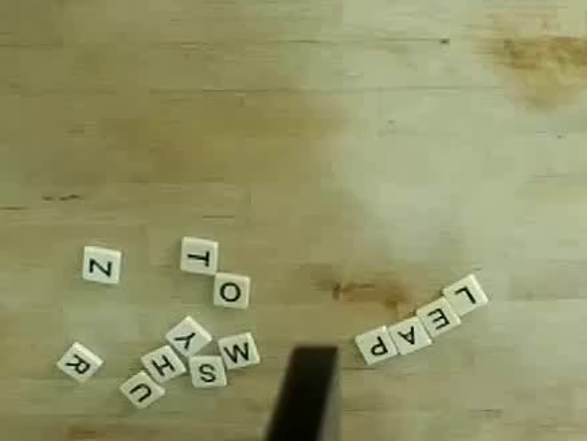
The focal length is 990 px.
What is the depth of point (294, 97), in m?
0.481
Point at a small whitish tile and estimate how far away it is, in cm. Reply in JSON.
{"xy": [81, 362], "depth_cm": 54.8}
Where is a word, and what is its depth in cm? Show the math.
Pixel: (403, 338)
Opposite edges: (364, 357), (483, 291)
Apparent size = √((483 − 364)² + (357 − 291)²) = 136 px
Actual size ≈ 7.5 cm
Distance = focal length × actual size ÷ apparent size = 990 × 7.5 ÷ 136 = 54.6 cm
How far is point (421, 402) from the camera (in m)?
0.557
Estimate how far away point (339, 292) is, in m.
0.528
